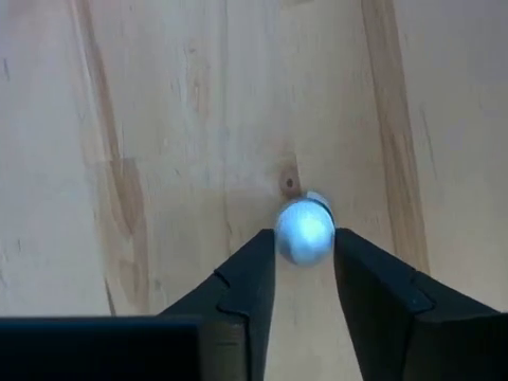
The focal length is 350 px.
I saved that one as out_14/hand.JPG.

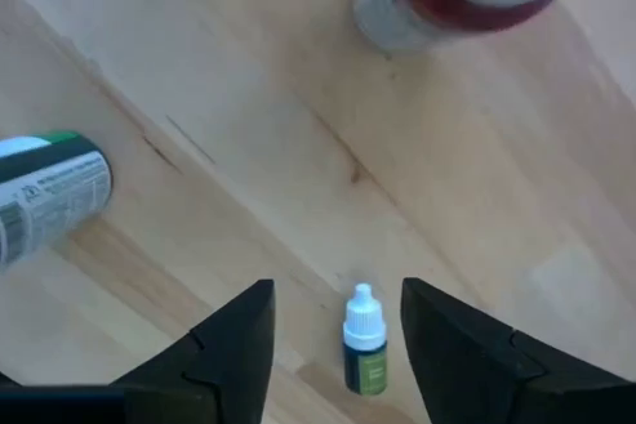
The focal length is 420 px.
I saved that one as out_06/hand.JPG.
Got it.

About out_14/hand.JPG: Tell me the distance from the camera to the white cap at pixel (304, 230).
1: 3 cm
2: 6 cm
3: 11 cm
3

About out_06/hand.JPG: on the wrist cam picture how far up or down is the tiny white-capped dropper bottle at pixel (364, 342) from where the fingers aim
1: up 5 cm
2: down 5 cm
2

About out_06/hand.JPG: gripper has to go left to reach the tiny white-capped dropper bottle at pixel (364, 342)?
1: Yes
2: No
2

